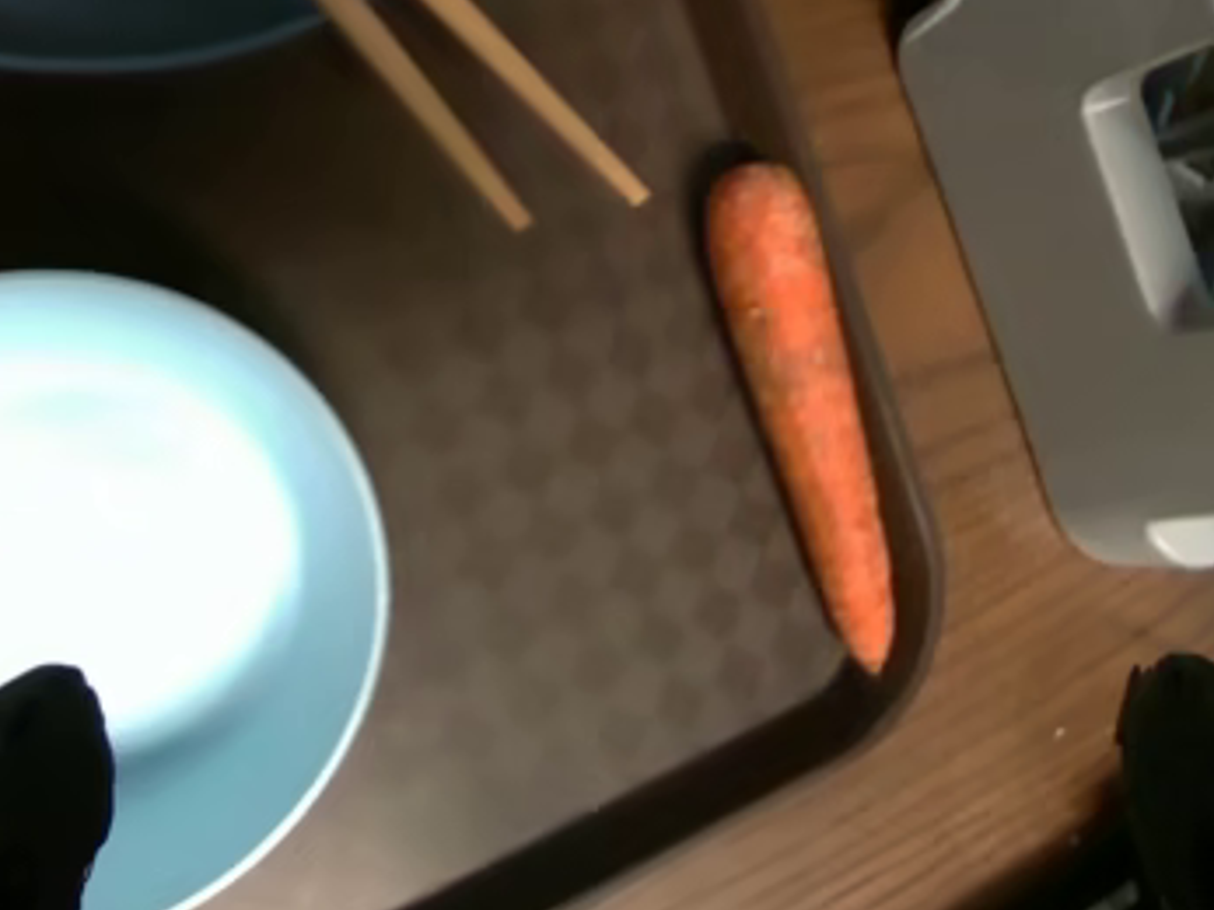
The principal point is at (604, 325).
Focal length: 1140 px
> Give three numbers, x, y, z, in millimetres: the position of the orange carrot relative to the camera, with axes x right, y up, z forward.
[38, 18, 278]
